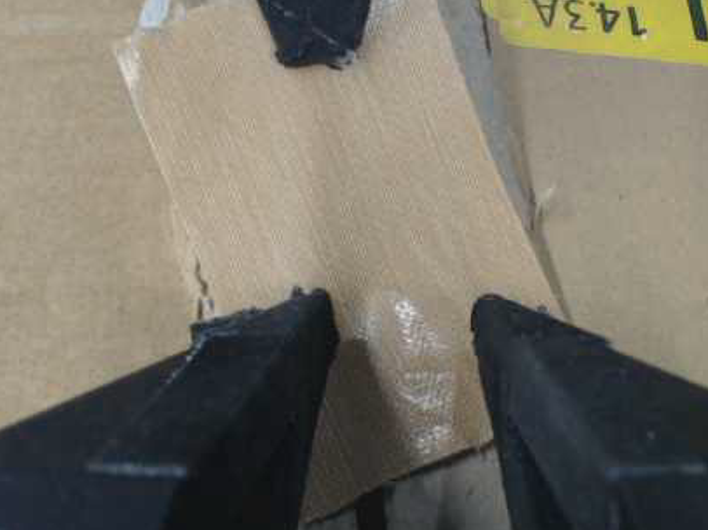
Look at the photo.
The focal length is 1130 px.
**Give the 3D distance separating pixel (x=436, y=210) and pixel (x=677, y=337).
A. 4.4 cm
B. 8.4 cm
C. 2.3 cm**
A.

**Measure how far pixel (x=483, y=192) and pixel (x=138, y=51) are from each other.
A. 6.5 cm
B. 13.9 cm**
A.

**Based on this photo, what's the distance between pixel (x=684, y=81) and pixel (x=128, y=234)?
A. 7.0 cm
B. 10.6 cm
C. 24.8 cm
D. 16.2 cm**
B.

